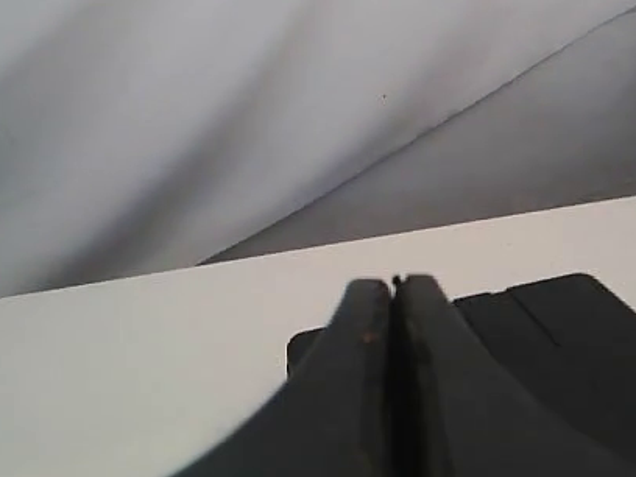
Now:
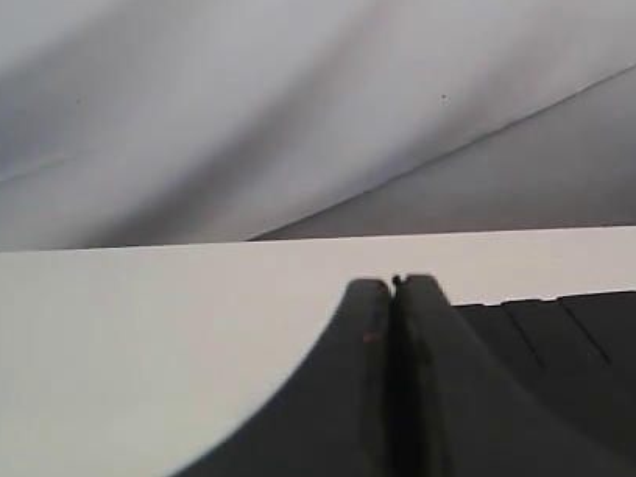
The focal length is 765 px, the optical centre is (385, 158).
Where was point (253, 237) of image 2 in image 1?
[207, 259]
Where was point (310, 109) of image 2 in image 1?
[251, 124]
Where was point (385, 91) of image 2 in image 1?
[324, 98]
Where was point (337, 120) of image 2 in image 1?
[279, 132]
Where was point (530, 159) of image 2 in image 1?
[475, 149]
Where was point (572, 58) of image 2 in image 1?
[505, 46]
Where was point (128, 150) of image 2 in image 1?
[68, 186]
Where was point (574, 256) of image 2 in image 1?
[523, 243]
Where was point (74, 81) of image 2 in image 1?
[3, 123]
